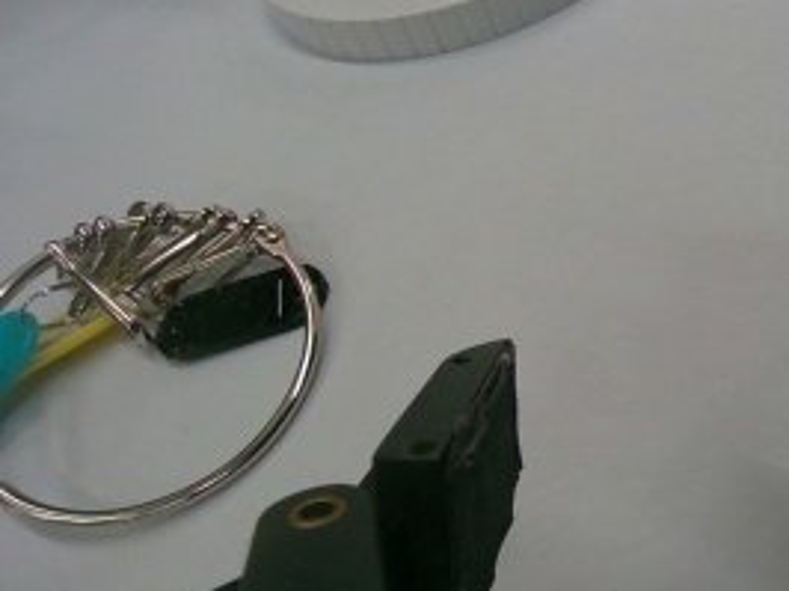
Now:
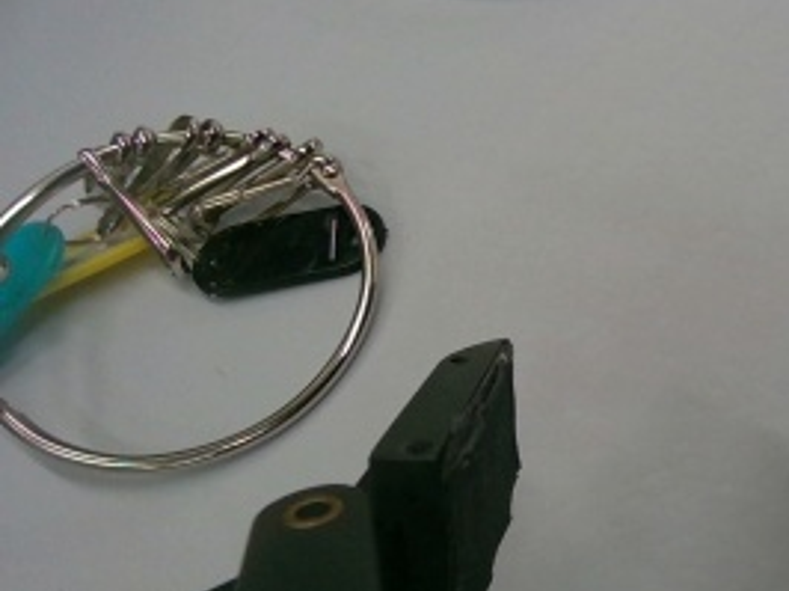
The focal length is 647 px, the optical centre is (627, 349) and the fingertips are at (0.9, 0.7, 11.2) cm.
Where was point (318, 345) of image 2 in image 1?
[270, 394]
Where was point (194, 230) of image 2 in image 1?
[155, 303]
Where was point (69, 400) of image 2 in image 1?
[51, 468]
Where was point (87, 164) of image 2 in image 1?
[53, 255]
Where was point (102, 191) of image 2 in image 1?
[70, 277]
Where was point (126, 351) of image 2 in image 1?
[100, 419]
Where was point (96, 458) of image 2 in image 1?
[78, 516]
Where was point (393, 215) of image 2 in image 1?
[332, 270]
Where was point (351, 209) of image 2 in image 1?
[292, 269]
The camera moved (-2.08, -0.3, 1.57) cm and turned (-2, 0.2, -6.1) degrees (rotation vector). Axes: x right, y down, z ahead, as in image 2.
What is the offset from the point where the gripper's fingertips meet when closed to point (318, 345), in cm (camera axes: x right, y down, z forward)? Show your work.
Match in image 1: (270, 394)
Lens distortion: small
Corrected for the turn = (270, 394) rotated by (2, -0.2, 6.1) degrees = (266, 333)
Shift in x = 266 - 318 = -52 px
Pixels from centre = 266 - 627 = -361 px
Depth = (focal length · move right - pixels from centre · move ahead) / shift = (647 · (-2.08) - (-361) · 1.57) / (-52) = (-1345.76 - (-566.77)) / (-52) = -778.99 / (-52) = 15.0 cm
Right of the camera = (x - centre x) · depth / focal length = (318 - 627) · 15.0 / 647 = -7.2 cm
Down from the camera = (y - centre y) · depth / focal length = (345 - 349) · 15.0 / 647 = -0.1 cm
From the fingertips = (right, down, depth) - fingertips = (-7.2, -0.1, 15.0) - (0.9, 0.7, 11.2) = (-8.1, -0.8, 3.8) cm
Between the fingers? no
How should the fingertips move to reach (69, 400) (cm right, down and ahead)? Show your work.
Match in image 1: (51, 468)
Lens distortion: small
Corrected for the turn = (51, 468) rotated by (2, -0.2, 6.1) degrees = (41, 383)
Shift in x = 41 - 69 = -28 px
Pixels from centre = 41 - 627 = -586 px
Depth = (focal length · move right - pixels from centre · move ahead) / shift = (647 · (-2.08) - (-586) · 1.57) / (-28) = (-1345.76 - (-920.02)) / (-28) = -425.74 / (-28) = 15.2 cm
Right of the camera = (x - centre x) · depth / focal length = (69 - 627) · 15.2 / 647 = -13.1 cm
Down from the camera = (y - centre y) · depth / focal length = (400 - 349) · 15.2 / 647 = 1.2 cm
From the fingertips = (right, down, depth) - fingertips = (-13.1, 1.2, 15.2) - (0.9, 0.7, 11.2) = (-14.0, 0.5, 4.0) cm
Between the fingers? no
